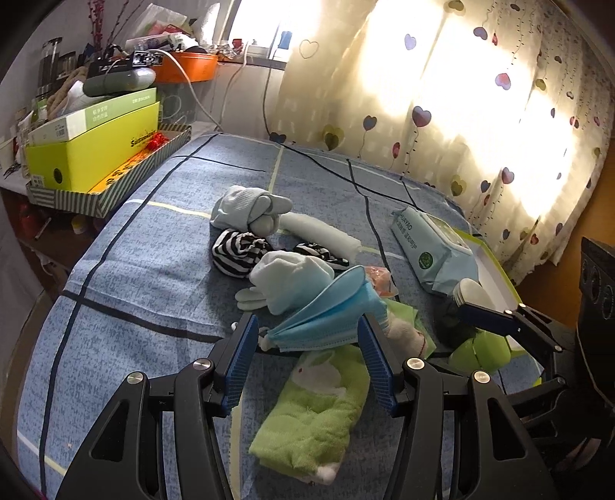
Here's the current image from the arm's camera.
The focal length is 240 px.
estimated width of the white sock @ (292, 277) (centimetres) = 5.5
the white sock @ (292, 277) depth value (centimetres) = 16.6
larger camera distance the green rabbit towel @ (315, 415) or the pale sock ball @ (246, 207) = pale sock ball
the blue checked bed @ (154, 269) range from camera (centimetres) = 19.2
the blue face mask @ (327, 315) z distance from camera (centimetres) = 15.6
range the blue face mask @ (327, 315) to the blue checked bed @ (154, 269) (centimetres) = 16.5
